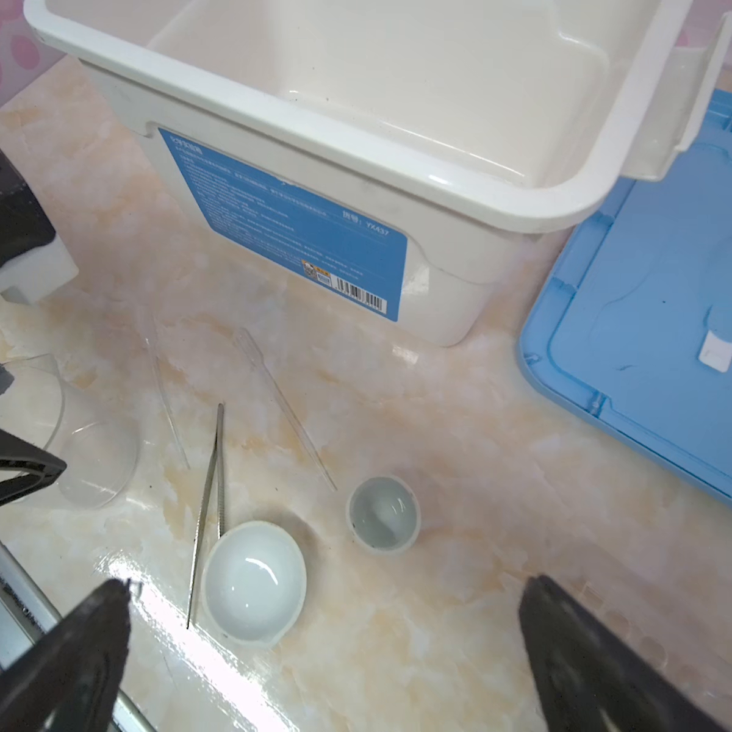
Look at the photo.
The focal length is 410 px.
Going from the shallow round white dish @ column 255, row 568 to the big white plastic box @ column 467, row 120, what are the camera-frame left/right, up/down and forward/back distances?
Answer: right 17.1 cm, up 32.5 cm and forward 9.5 cm
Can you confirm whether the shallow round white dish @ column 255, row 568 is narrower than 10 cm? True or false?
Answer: true
